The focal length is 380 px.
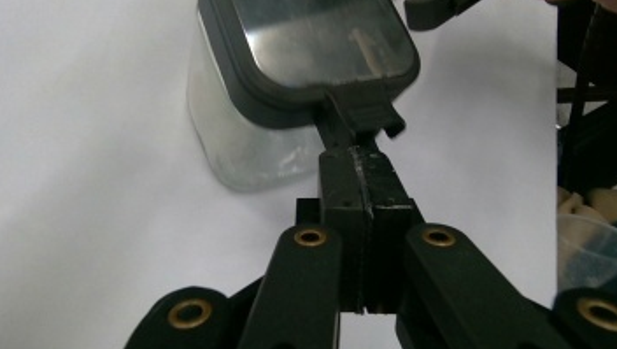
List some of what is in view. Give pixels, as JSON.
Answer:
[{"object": "clear container", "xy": [242, 128]}]

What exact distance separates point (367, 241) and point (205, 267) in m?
0.115

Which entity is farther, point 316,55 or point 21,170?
point 21,170

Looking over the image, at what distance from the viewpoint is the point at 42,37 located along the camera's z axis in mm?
193

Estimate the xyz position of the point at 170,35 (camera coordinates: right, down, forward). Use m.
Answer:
(-0.079, -0.080, 0.218)

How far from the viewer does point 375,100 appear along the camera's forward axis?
0.368 ft

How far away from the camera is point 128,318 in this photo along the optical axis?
157mm

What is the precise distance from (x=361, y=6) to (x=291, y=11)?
0.030 metres

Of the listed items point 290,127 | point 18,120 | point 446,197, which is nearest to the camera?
point 290,127

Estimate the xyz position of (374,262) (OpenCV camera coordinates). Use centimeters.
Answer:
(1.4, 1.9, 8.2)

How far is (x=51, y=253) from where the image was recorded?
0.158 m

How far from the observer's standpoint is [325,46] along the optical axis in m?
0.133

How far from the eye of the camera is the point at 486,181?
25.5 centimetres

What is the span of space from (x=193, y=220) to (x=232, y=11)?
0.098 meters

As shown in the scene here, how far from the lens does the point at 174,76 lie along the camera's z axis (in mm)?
209

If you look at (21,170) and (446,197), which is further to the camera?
(446,197)

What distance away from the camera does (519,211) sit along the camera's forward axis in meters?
0.256
